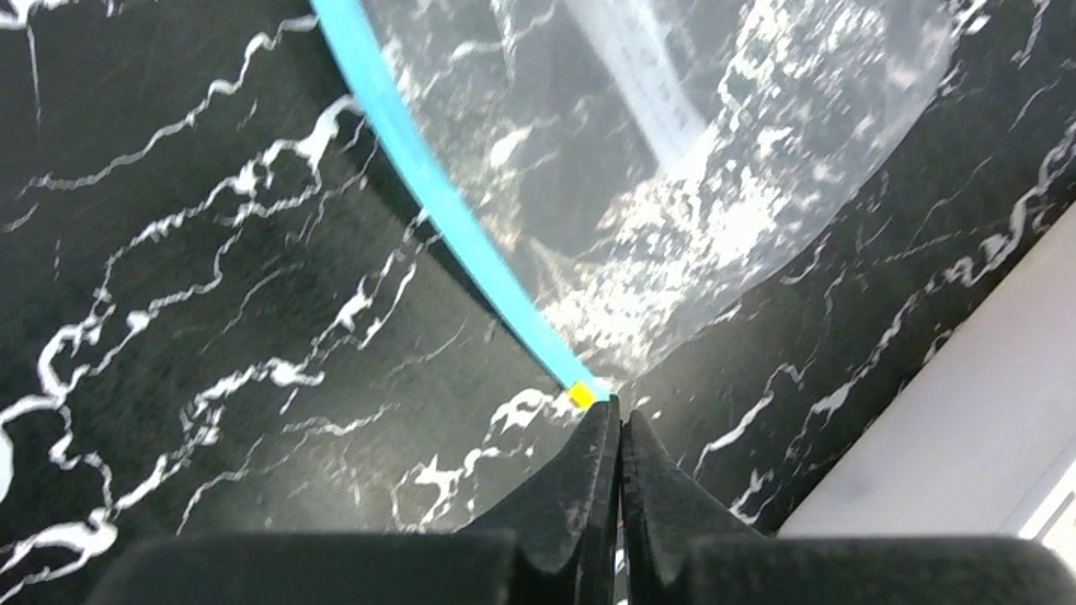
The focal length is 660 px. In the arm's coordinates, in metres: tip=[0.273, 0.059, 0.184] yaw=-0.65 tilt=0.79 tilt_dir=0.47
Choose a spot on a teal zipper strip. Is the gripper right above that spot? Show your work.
Teal zipper strip: pixel (500, 278)
Spot straight below the gripper: (481, 312)
Error right in the image ≈ 0.005 m
Error up in the image ≈ 0.018 m
Image right, in the arm's axes = (cos(yaw), sin(yaw)) = (cos(-0.65), sin(-0.65)) = (0.796, -0.605)
Image up, in the arm's axes = (-sin(yaw), cos(yaw)) = (0.605, 0.796)
Move = error right * image right + error up * image up = 0.005 * (0.796, -0.605) + 0.018 * (0.605, 0.796) = (0.015, 0.011) m
New position = tip + move = (0.273, 0.059) + (0.015, 0.011) = (0.288, 0.070) m
Length of the move = sqrt(0.015^2 + 0.011^2) = 0.019 m
Lined up (within 0.02 m)? 0.019 < 0.02, so yes
